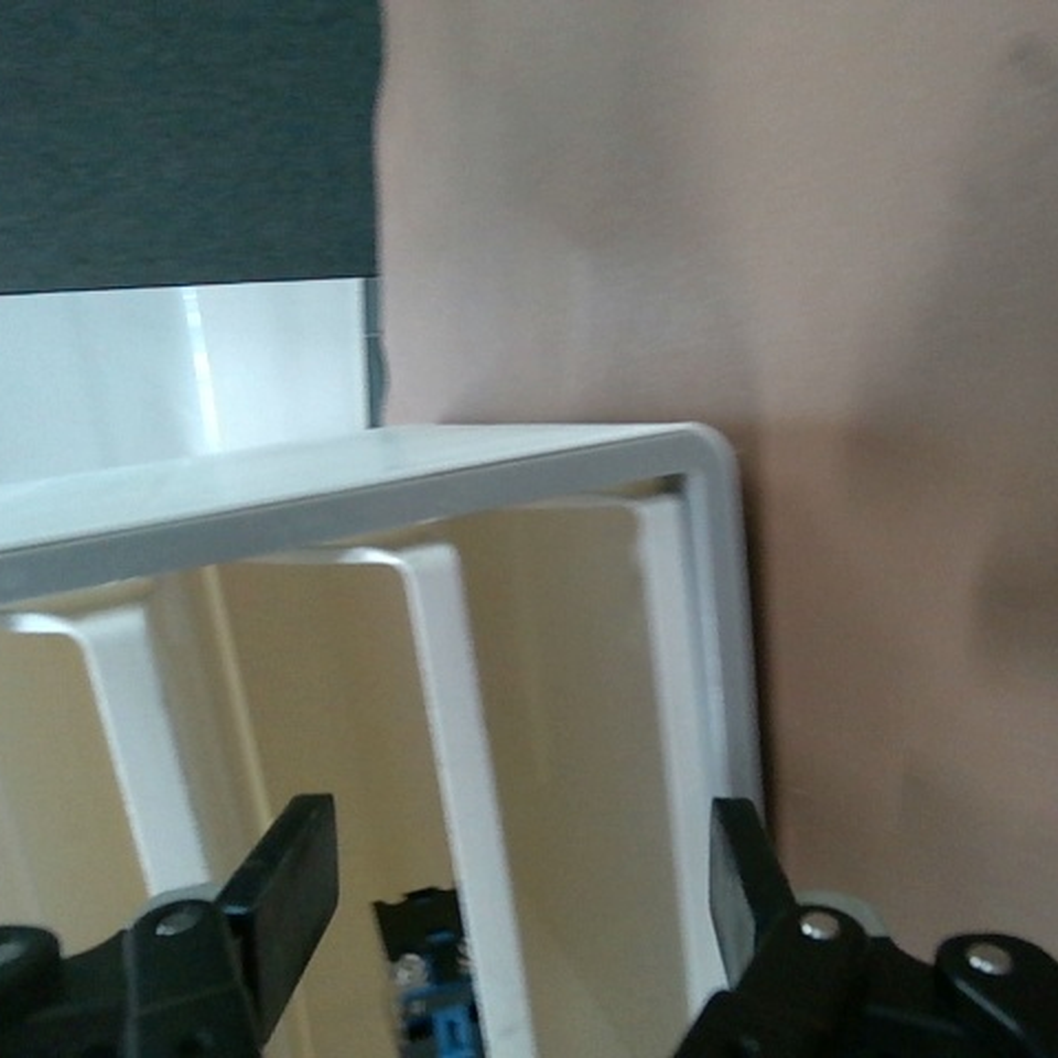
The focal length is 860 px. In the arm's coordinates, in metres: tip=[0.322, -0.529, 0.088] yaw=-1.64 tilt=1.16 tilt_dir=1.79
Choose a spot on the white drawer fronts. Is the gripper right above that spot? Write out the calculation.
White drawer fronts: at (459, 726)
Going straight down, the gripper lands at: (896, 737)
Gap right in the picture ≈ -0.049 m
Gap up in the picture ≈ 0.002 m
Picture right, in the arm's axes = (cos(yaw), sin(yaw)) = (cos(-1.64), sin(-1.64)) = (-0.069, -0.998)
Picture up, in the arm's axes = (-sin(yaw), cos(yaw)) = (0.998, -0.069)
Move = gap right · picture right + gap up · picture up = -0.049 · (-0.069, -0.998) + 0.002 · (0.998, -0.069) = (0.005, 0.049) m
New position = tip + move = (0.322, -0.529) + (0.005, 0.049) = (0.327, -0.480) m
Length of the move = √(0.005² + 0.049²) = 0.049 m
Lined up (within 0.02 m)? 0.049 ≥ 0.02, so no
